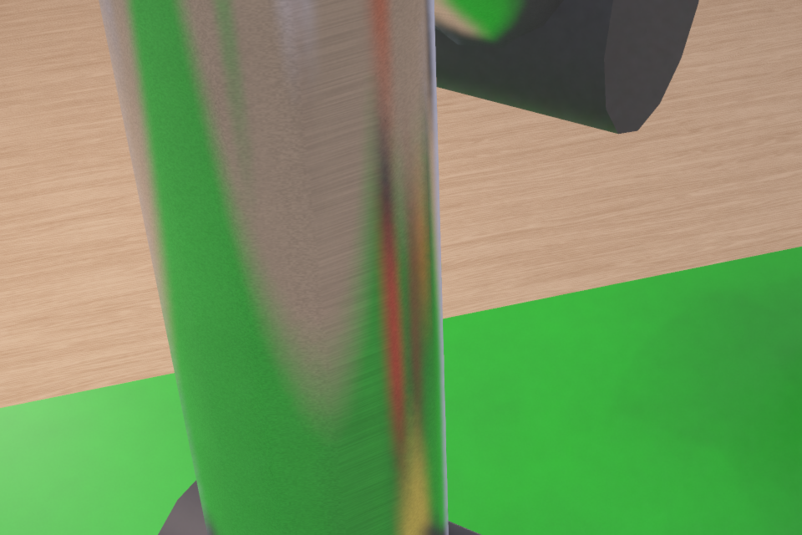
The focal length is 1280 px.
Guess how far the point at (430, 517) is from the lens. Give it in centimetres. Number only. -> 40
Find the distance between the point at (168, 522) and the camera. Give it in centimetres. Number only. -> 45
With the point at (300, 428) as zero, what's the depth of the point at (662, 209)? Give it in centimetres. Number only. -> 161
